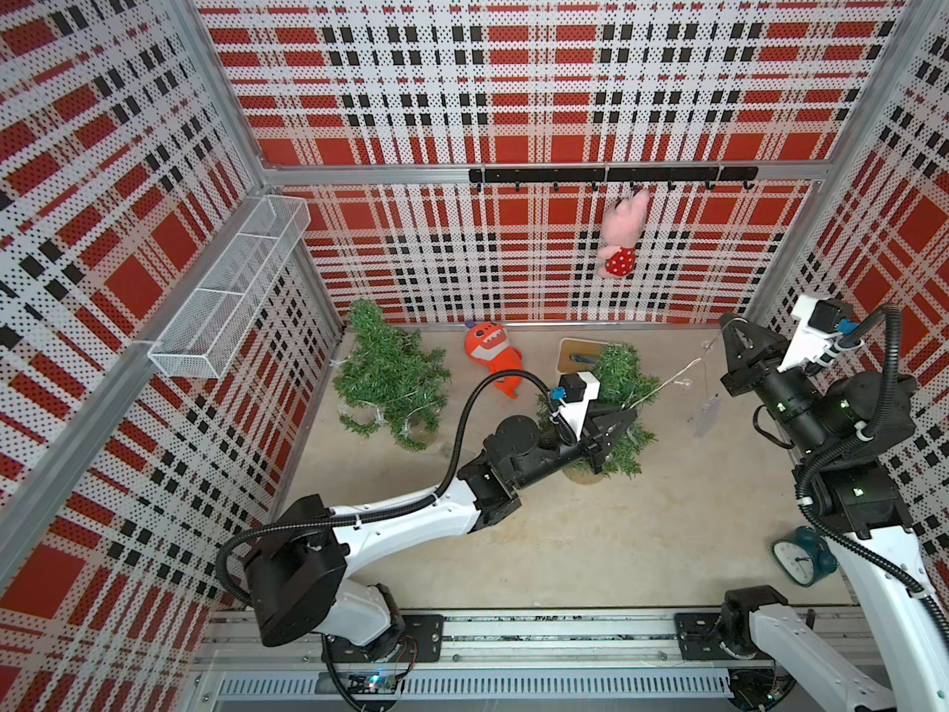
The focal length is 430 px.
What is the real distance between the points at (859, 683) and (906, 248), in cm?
69.2
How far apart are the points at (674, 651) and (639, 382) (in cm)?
46.0
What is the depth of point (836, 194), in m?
0.93
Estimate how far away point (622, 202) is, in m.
0.91
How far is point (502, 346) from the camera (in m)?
1.08
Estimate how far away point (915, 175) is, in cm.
74.4
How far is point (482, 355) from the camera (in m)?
1.09
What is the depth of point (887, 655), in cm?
41.9
